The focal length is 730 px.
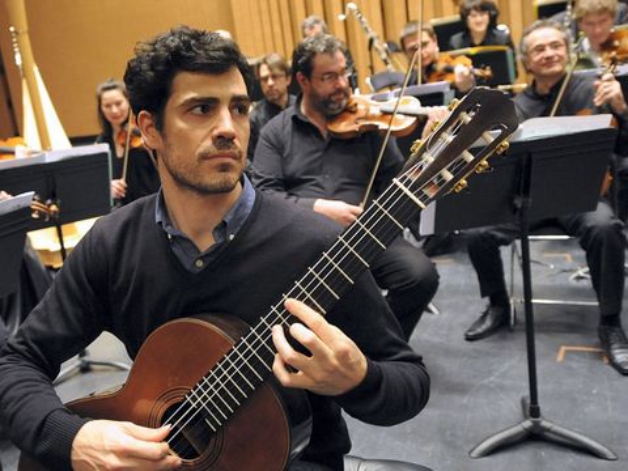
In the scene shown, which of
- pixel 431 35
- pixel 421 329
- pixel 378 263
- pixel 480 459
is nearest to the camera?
pixel 480 459

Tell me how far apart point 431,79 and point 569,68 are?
1.91 metres

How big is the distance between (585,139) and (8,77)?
953 cm

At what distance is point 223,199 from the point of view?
1546 millimetres

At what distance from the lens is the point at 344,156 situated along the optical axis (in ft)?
11.3

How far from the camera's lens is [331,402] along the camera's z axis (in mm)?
1500

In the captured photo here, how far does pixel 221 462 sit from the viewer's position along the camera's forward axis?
1.39 meters

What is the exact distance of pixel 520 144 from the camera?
264 centimetres

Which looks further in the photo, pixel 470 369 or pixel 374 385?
pixel 470 369

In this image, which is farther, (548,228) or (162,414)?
(548,228)

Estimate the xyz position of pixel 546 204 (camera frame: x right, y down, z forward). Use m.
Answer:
(0.90, -0.12, 2.91)

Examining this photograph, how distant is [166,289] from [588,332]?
2.65 metres

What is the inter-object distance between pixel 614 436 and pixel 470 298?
1.50m

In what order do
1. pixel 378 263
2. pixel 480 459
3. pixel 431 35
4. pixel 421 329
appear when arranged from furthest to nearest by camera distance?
pixel 431 35
pixel 421 329
pixel 378 263
pixel 480 459

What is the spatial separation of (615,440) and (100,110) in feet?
11.3

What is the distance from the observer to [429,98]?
4309 millimetres

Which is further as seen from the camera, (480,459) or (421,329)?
(421,329)

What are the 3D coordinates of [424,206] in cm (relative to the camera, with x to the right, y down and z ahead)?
(20, -5, 132)

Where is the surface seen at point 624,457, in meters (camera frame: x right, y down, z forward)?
(1.06, 0.76, 2.59)

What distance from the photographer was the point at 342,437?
1.55 metres

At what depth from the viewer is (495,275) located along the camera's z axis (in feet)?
12.2

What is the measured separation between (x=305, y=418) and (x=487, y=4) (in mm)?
5720

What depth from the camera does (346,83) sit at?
3.43 meters
